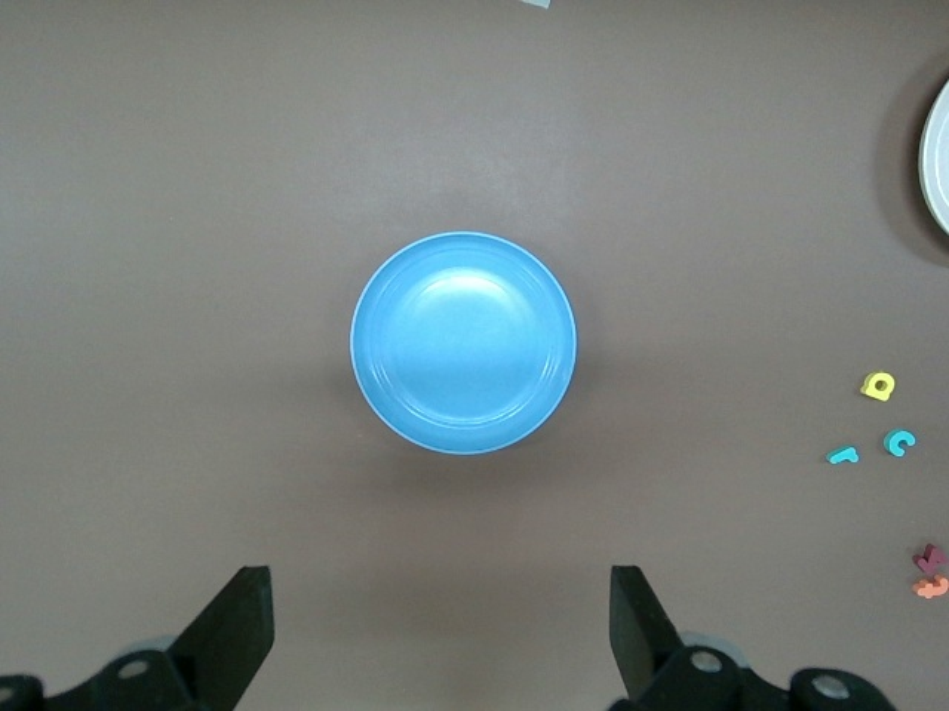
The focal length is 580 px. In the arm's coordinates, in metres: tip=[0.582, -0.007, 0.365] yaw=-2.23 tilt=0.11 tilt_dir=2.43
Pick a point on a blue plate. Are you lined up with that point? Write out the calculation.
Blue plate: pixel (463, 339)
Spot straight below the gripper: (470, 351)
Gap right in the image ≈ -0.006 m
Gap up in the image ≈ 0.011 m
Image right, in the arm's axes = (cos(yaw), sin(yaw)) = (cos(-2.23), sin(-2.23)) = (-0.612, -0.790)
Image up, in the arm's axes = (-sin(yaw), cos(yaw)) = (0.790, -0.612)
Move = gap right * image right + gap up * image up = -0.006 * (-0.612, -0.790) + 0.011 * (0.790, -0.612) = (0.012, -0.002) m
New position = tip + move = (0.582, -0.007) + (0.012, -0.002) = (0.594, -0.009) m
Distance to move = sqrt(0.012^2 + (-0.002)^2) = 0.012 m
Lined up (within 0.02 m)? 0.012 < 0.02, so yes
